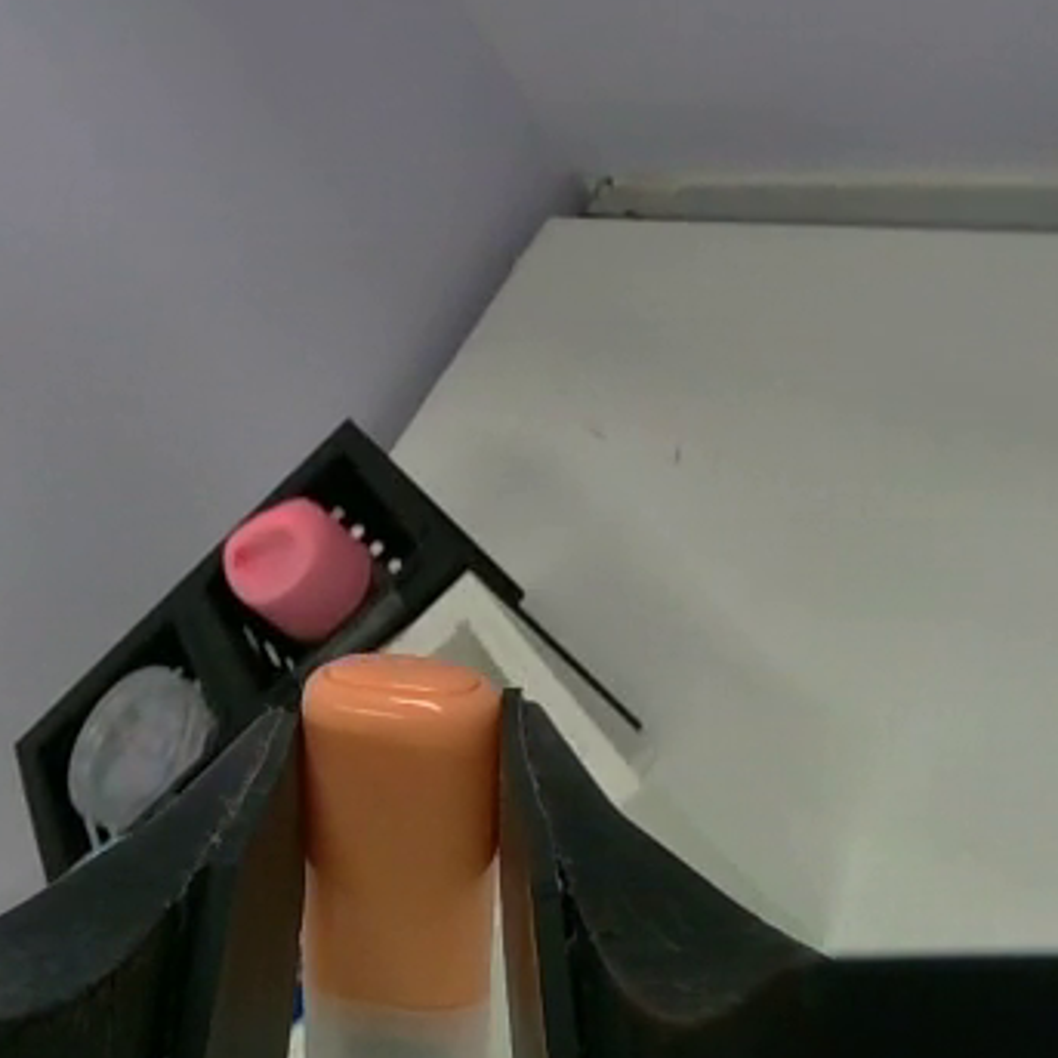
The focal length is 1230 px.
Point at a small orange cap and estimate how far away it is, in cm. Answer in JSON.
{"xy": [396, 723], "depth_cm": 13.3}
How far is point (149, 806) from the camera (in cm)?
41.2
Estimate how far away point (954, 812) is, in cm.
38.9
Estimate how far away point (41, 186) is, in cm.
53.9
